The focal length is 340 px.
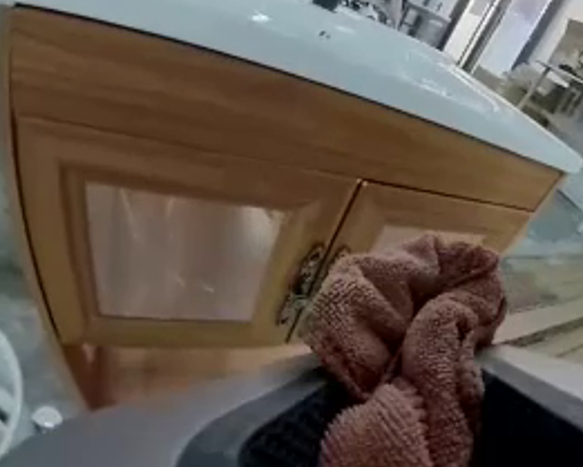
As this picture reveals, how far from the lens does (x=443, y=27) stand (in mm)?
3865

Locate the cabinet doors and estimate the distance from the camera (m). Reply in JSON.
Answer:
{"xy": [190, 246], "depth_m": 0.334}

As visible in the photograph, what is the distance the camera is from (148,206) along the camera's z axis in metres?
0.295

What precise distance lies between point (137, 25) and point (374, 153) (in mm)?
202

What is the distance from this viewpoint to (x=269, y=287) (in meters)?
0.386

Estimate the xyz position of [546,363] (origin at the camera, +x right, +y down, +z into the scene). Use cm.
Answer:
(6.7, 3.9, 7.5)

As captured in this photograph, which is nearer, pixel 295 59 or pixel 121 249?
pixel 295 59

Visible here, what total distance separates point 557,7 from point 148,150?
4.071 metres

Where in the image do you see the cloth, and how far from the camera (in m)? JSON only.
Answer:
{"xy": [407, 465], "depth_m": 0.078}

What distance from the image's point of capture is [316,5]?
1.525 ft

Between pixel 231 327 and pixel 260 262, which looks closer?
pixel 260 262

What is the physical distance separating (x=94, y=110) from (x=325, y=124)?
0.166 m

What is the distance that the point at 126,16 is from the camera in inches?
7.40

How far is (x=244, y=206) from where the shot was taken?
1.005 feet

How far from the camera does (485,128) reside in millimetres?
272

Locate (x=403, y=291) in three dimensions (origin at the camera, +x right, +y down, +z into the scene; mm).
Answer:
(33, 19, 100)

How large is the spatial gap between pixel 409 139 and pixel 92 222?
0.287m

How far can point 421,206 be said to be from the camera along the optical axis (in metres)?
0.337

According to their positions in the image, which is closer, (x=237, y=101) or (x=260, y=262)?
(x=237, y=101)
